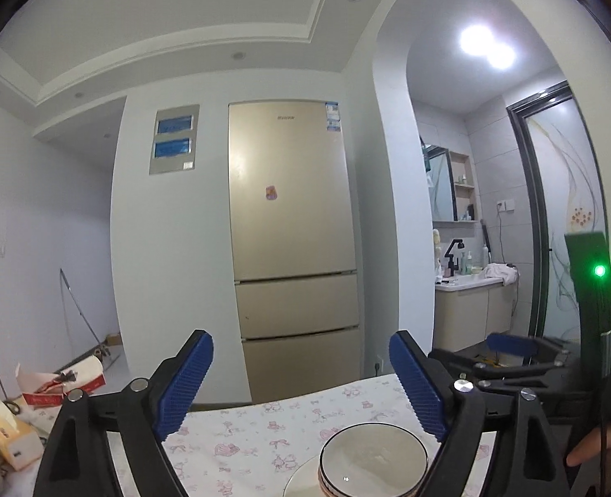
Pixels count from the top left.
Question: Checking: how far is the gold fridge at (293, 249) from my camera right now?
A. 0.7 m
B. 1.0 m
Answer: B

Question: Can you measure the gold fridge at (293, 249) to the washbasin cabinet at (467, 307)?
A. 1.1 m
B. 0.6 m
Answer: A

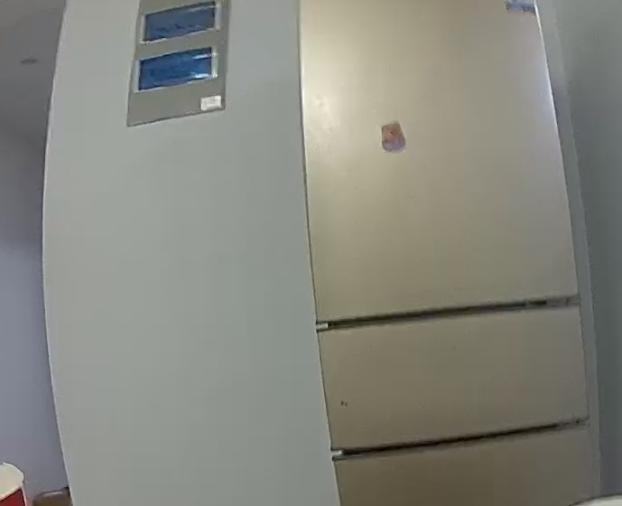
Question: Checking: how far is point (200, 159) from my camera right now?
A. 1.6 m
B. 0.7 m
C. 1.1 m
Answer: A

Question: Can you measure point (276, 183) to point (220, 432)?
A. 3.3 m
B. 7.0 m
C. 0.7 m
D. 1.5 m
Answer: C

